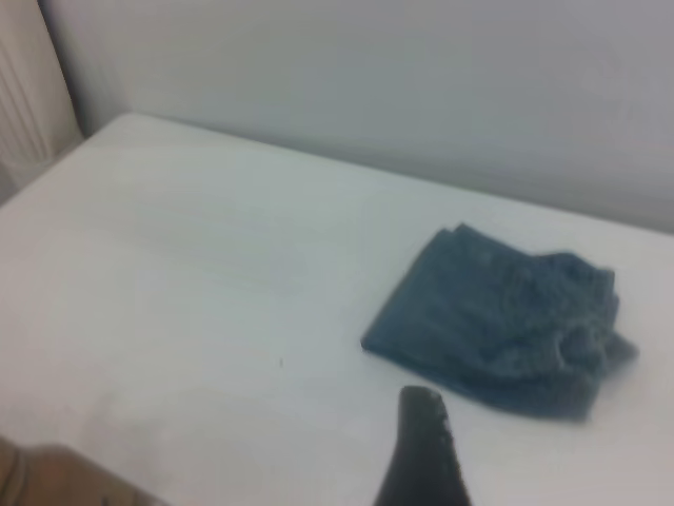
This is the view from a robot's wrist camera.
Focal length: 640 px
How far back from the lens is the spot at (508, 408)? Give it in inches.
roughly 26.3 in
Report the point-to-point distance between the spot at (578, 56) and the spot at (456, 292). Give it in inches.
roughly 12.9 in
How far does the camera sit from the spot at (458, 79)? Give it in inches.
roughly 34.5 in
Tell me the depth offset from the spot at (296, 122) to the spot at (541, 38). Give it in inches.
roughly -11.2 in
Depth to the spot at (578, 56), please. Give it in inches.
roughly 30.7 in
